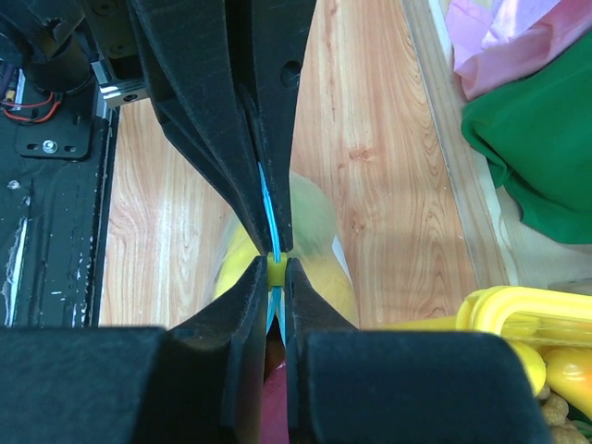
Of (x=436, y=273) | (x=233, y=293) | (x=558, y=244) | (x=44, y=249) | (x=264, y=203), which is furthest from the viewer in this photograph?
(x=558, y=244)

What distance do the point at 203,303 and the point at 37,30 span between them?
0.905 feet

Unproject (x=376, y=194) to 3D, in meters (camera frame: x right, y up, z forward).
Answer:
(0.102, 0.030, 0.439)

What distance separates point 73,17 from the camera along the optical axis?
0.989 feet

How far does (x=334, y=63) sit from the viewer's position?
1.543 feet

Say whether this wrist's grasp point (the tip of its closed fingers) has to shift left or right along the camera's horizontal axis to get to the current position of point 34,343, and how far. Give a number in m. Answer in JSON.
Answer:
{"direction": "left", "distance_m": 0.017}

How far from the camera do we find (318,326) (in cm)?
8.0

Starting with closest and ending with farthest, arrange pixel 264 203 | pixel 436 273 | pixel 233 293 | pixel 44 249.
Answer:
1. pixel 233 293
2. pixel 264 203
3. pixel 44 249
4. pixel 436 273

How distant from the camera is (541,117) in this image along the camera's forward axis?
0.325 metres

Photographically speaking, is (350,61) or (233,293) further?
(350,61)

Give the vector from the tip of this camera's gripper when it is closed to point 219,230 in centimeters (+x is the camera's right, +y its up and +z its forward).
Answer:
(-7.4, 0.7, 24.4)

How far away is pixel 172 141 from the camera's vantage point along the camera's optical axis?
0.164 m

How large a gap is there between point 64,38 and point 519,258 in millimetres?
543

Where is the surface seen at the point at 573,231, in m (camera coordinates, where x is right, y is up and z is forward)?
(0.355, -0.015, 0.451)

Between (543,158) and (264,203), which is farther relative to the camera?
(543,158)

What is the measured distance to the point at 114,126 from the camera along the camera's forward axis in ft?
1.306

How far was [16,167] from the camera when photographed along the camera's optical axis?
1.199ft

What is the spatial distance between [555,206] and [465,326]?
0.381 meters

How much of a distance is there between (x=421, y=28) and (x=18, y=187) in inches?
20.48

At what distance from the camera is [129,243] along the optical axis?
1.224 feet

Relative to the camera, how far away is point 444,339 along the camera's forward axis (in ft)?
0.108

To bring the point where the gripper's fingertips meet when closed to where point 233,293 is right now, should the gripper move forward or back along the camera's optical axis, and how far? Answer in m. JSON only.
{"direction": "back", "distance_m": 0.046}

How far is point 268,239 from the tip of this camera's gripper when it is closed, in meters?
0.014

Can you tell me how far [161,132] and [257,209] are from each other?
1.011ft

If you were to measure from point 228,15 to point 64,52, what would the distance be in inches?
12.63

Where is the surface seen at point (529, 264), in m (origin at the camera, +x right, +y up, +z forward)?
(0.299, -0.056, 0.451)

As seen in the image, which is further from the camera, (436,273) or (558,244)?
(558,244)
